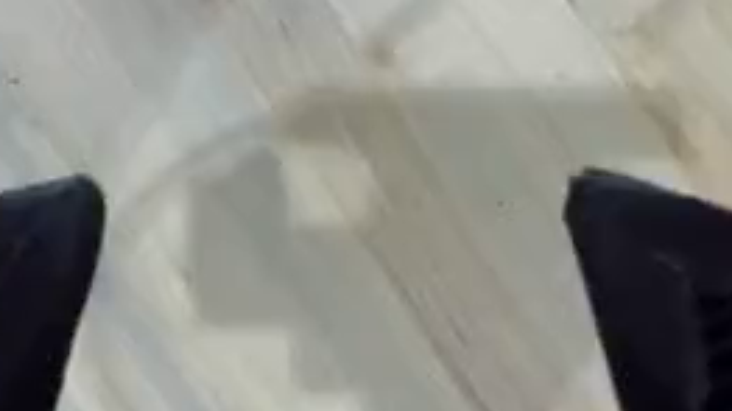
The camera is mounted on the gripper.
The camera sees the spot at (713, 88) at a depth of 454 millimetres.
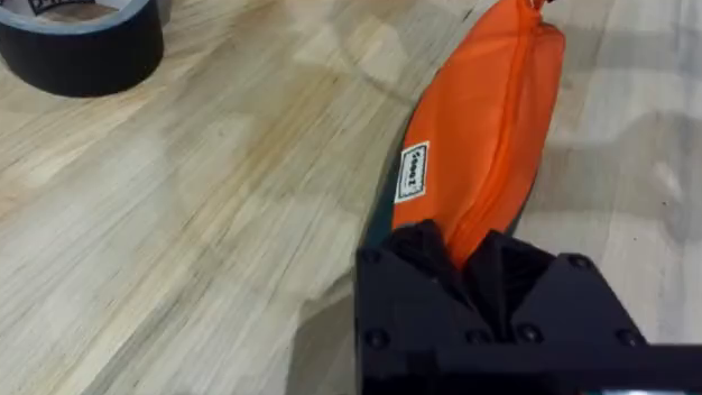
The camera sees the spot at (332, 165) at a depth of 274 millimetres.
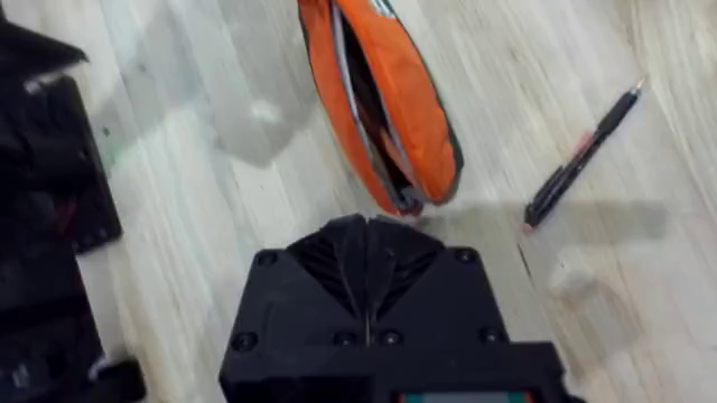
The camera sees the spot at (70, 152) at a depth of 434 millimetres.
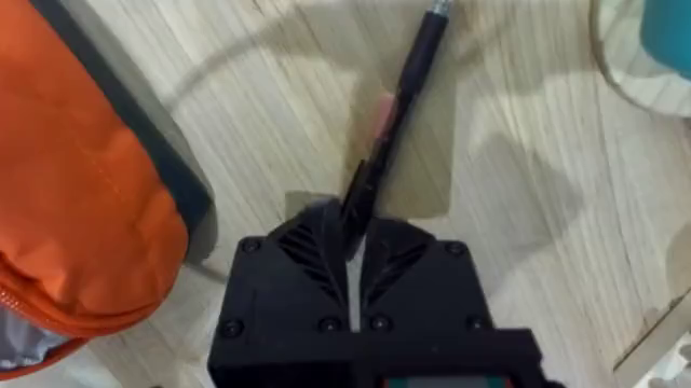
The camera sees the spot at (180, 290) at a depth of 228 millimetres.
